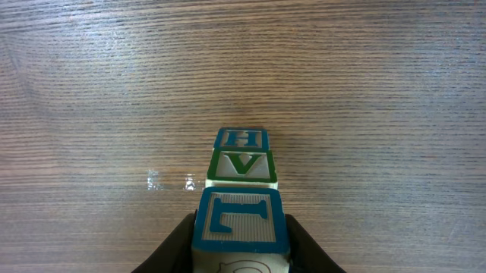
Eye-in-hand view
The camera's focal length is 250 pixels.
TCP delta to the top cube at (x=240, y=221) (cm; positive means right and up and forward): (0, 1, -1)
